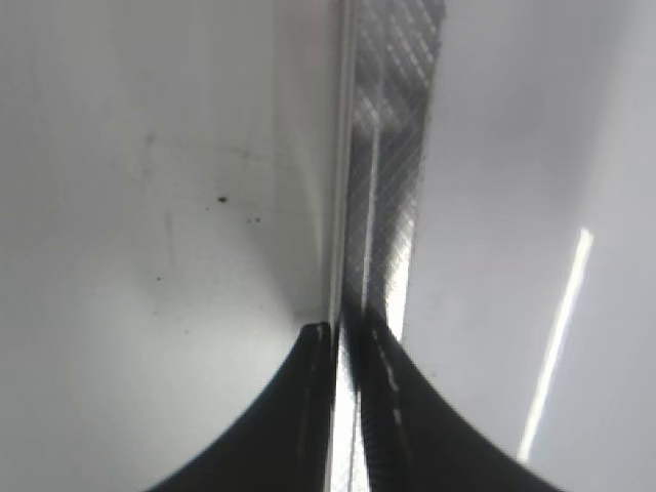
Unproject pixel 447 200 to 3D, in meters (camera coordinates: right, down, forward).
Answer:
(0.025, -0.007, 0.108)

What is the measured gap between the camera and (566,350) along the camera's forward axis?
0.415ft

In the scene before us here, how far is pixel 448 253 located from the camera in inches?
4.43

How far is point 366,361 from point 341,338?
0.016m

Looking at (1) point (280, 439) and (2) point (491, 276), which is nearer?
(1) point (280, 439)

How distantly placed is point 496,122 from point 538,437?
0.287 ft

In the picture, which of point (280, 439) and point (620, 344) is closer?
point (280, 439)

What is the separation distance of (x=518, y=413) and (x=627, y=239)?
52 mm

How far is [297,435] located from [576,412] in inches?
3.65

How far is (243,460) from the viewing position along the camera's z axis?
0.221 feet

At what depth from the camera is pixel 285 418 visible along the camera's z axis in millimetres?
79

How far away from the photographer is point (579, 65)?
98 mm

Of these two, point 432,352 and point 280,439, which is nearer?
point 280,439

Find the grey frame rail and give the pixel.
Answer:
(394, 154)

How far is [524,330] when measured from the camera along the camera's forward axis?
0.122m

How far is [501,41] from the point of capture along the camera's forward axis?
95 millimetres

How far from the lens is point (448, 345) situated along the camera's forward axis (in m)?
0.122

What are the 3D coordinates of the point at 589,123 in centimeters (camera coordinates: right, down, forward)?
(5.2, -2.2, 10.3)
